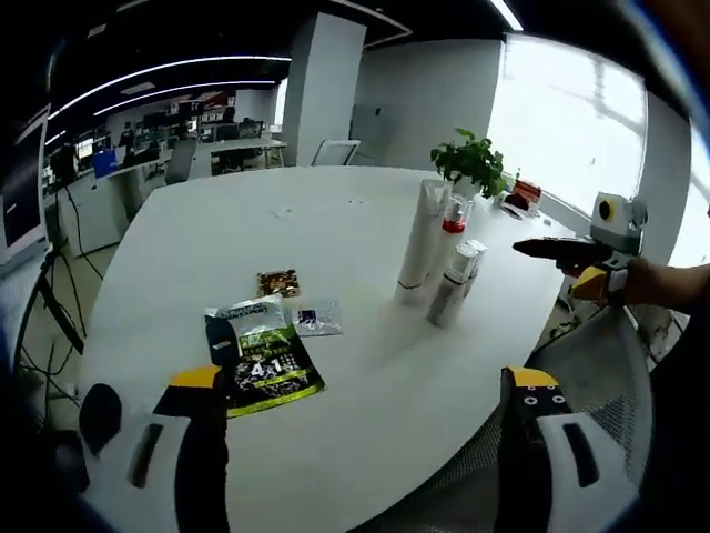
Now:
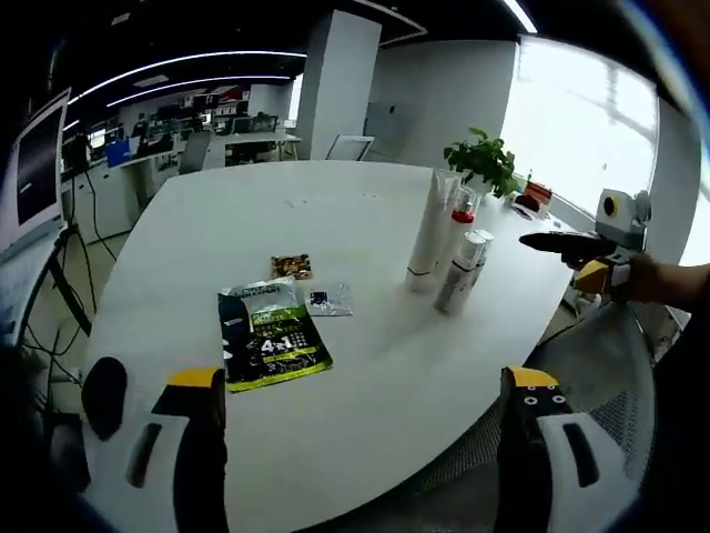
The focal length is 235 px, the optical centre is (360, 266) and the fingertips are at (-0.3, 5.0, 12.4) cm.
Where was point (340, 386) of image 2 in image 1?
[335, 407]
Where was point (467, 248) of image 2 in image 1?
[459, 260]
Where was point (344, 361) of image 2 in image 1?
[337, 381]
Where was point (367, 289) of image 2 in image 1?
[356, 304]
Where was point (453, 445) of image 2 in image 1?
[457, 454]
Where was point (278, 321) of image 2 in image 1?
[267, 344]
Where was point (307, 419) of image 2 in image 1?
[303, 442]
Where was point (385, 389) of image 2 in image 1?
[380, 407]
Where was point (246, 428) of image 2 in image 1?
[242, 452]
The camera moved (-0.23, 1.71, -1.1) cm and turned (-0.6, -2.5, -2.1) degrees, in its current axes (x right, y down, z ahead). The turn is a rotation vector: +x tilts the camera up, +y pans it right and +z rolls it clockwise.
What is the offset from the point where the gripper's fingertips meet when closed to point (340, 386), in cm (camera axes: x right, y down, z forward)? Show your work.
In image 1: (335, 407)
Lens distortion: too large to triangulate
Estimated depth ~ 21.8 cm
Right of the camera ~ -2.1 cm
Down from the camera ~ 12.4 cm
From the fingertips = (right, down, depth) - fingertips = (-2.1, 12.4, 21.8) - (-0.3, 5.0, 12.4) = (-1.8, 7.4, 9.4) cm
Between the fingers? no
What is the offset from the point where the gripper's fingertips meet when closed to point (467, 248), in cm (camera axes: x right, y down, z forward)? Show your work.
In image 1: (459, 260)
Lens distortion: too large to triangulate
Estimated depth ~ 27.2 cm
Right of the camera ~ 13.4 cm
Down from the camera ~ -2.3 cm
From the fingertips = (right, down, depth) - fingertips = (13.4, -2.3, 27.2) - (-0.3, 5.0, 12.4) = (13.7, -7.3, 14.8) cm
Between the fingers? no
